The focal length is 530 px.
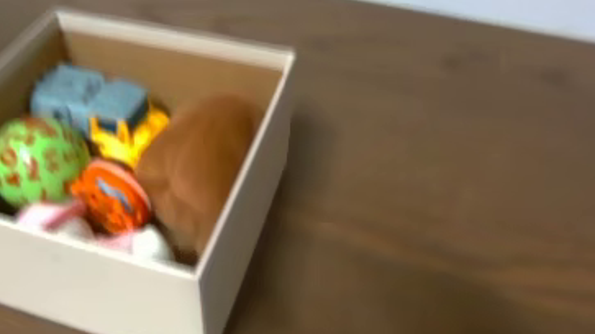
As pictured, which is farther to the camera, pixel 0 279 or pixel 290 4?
pixel 290 4

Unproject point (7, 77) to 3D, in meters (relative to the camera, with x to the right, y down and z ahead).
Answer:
(-0.195, -0.061, 0.338)

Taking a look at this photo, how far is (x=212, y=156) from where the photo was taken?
0.319 m

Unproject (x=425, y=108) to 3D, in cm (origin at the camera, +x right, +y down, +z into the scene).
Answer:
(11.2, -5.1, 49.8)

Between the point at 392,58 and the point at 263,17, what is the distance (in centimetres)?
14.7

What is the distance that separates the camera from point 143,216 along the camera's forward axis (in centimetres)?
32.0

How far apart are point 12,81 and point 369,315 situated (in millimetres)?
285

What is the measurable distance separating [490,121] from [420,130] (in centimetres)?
6.4

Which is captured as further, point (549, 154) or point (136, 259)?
point (549, 154)

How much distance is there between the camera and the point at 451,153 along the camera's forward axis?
18.10 inches

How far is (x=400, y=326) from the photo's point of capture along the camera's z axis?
34.0cm

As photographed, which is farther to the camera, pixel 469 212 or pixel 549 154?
pixel 549 154

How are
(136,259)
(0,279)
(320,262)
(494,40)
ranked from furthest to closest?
1. (494,40)
2. (320,262)
3. (0,279)
4. (136,259)

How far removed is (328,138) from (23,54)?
0.246 m

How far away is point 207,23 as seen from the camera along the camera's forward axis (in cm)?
57.4

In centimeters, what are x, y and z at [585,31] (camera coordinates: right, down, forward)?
(29.0, -13.6, 59.3)

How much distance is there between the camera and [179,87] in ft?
1.288

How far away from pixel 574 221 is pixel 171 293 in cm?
31.3

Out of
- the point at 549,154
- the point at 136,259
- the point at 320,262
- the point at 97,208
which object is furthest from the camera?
the point at 549,154

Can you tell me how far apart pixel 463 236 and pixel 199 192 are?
0.198 metres

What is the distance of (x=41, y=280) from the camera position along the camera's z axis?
0.906ft

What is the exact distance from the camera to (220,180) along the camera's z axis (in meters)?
0.316

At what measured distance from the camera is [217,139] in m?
0.324
